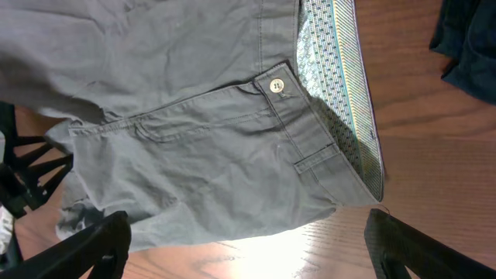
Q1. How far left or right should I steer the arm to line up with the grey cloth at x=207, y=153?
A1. 51 millimeters to the left

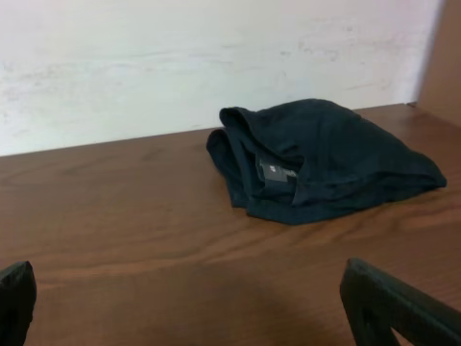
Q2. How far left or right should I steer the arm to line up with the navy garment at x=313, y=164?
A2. 169 millimeters to the right

